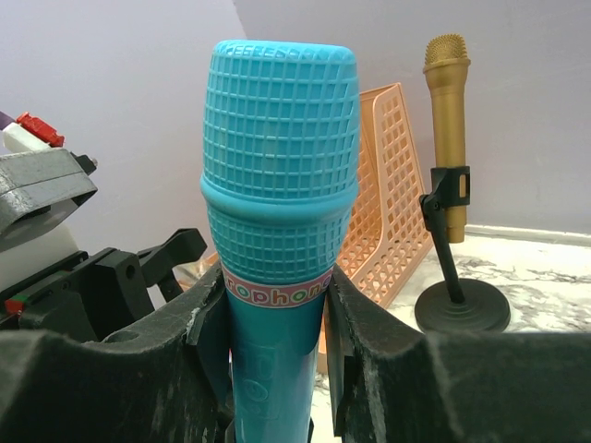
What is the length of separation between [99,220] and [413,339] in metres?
0.66

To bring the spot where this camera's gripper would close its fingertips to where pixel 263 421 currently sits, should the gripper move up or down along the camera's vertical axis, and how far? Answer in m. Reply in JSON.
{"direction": "down", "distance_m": 0.054}

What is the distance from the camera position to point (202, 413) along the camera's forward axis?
0.267 feet

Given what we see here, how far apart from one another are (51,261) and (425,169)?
0.60 m

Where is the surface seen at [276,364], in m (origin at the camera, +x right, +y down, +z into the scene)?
(-0.007, 0.045, 0.117)

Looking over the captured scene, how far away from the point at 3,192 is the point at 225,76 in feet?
0.34

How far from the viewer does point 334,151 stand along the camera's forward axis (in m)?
0.08

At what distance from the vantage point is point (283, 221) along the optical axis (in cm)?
8.6

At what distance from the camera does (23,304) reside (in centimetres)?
13.8

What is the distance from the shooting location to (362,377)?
0.189ft

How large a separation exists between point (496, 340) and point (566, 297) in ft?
1.56

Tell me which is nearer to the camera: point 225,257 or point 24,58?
point 225,257

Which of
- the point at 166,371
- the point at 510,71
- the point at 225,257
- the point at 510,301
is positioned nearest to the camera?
the point at 166,371

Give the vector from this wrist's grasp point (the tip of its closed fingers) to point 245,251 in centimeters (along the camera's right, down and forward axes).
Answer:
(-0.8, -1.2, -5.6)

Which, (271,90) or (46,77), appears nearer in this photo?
(271,90)

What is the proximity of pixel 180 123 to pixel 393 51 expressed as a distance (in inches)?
16.14

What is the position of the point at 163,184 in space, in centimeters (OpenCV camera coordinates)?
(-25.7, -7.7, 68.9)

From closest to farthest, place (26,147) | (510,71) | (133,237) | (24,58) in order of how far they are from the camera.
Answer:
(26,147)
(510,71)
(24,58)
(133,237)

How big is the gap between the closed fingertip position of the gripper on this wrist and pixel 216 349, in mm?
58

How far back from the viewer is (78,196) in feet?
0.48

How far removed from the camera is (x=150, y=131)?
26.08 inches

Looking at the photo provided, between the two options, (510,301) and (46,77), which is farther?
(46,77)

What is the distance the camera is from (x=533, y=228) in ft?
1.77

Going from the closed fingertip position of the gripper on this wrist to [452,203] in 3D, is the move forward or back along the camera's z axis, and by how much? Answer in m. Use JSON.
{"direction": "forward", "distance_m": 0.265}

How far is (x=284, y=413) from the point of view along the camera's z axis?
0.13 meters

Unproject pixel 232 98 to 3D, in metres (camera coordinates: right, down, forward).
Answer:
(-0.014, -0.027, 0.077)

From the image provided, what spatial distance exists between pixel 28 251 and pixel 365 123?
1.716 feet
